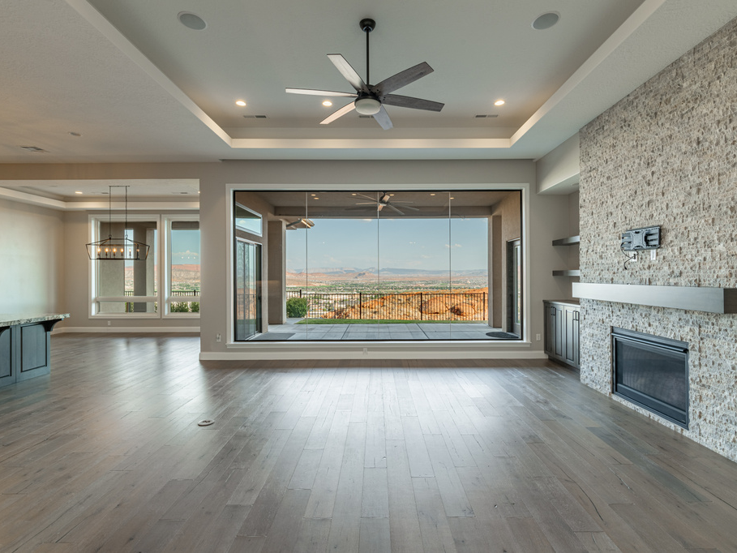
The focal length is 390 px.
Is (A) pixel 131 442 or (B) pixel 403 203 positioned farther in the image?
(B) pixel 403 203

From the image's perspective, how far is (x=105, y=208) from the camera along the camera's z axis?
31.8 feet

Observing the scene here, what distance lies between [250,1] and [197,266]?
7.90 metres

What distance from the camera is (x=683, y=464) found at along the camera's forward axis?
2840 millimetres

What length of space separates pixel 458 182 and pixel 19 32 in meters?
5.32

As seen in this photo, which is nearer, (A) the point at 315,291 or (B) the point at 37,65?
(B) the point at 37,65

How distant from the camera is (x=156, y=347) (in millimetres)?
7852

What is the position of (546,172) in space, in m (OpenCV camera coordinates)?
(2.77, -1.63, 6.06)

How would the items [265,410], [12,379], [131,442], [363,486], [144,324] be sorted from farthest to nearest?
[144,324]
[12,379]
[265,410]
[131,442]
[363,486]

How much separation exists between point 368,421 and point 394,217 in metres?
3.67

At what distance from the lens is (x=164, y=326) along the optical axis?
9.89 m

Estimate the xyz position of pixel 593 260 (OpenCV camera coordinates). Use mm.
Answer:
(2759, -196, 4767)

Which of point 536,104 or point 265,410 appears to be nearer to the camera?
point 265,410

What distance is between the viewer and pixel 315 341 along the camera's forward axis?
21.5 ft

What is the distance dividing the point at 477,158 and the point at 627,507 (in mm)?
5154

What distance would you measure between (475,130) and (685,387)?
4203 millimetres

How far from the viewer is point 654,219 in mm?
3705

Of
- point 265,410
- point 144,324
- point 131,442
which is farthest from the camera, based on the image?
point 144,324

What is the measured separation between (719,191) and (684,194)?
34 cm

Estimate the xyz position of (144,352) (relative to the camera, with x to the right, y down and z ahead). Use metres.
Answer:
(-4.16, 1.41, 7.34)

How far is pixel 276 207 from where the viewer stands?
6.55m

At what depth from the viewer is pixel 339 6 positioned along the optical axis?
10.5 feet

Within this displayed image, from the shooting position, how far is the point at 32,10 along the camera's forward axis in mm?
2685
